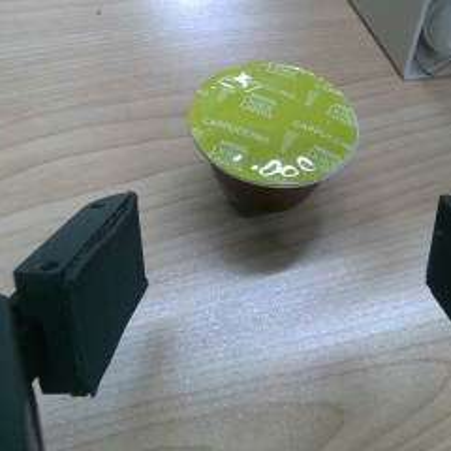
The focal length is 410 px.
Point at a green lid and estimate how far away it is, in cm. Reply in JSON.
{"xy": [273, 123], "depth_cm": 12.7}
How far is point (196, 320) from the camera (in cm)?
13.1
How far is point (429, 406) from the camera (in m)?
0.124
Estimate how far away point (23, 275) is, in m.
0.069
